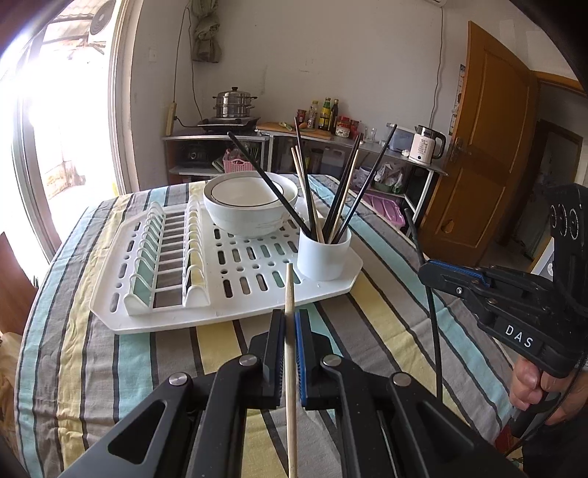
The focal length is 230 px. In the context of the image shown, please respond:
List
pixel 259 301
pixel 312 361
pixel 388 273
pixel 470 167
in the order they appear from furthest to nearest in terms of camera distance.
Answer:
pixel 470 167 → pixel 388 273 → pixel 259 301 → pixel 312 361

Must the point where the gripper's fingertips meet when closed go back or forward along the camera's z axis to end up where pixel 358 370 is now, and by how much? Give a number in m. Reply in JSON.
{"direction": "back", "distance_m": 0.058}

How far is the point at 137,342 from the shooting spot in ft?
0.664

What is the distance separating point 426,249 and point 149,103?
2.192 meters

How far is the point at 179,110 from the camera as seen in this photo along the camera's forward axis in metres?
1.204

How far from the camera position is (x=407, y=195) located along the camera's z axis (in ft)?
4.929

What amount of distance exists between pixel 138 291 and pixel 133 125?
124.8 cm

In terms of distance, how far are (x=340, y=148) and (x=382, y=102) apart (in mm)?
505

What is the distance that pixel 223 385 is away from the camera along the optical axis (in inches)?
2.53

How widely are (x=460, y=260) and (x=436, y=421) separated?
210.9cm

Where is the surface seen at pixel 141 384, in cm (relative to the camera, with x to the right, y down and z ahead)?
(-15.4, 13.0, 16.7)

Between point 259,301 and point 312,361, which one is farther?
point 259,301

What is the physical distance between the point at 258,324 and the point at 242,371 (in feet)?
0.608

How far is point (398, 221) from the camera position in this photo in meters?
1.340

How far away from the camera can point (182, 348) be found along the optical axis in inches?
8.34

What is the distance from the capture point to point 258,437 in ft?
0.506

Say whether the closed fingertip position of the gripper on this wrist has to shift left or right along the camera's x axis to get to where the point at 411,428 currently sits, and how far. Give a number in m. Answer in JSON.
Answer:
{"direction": "right", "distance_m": 0.034}

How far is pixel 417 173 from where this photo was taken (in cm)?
139.6

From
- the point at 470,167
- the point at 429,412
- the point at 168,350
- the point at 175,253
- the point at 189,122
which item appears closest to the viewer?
the point at 429,412

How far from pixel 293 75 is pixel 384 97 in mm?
679

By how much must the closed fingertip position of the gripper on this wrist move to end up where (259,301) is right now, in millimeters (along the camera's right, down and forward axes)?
(-38, 18, 136)

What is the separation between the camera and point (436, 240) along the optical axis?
150.4 cm

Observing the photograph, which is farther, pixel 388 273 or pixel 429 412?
pixel 388 273

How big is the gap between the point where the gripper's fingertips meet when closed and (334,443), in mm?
144

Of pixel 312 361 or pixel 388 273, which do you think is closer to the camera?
pixel 312 361

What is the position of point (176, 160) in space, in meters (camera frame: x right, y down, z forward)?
(-0.830, -0.702, 1.382)

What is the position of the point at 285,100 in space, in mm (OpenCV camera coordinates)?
(-44, -1161, 1375)
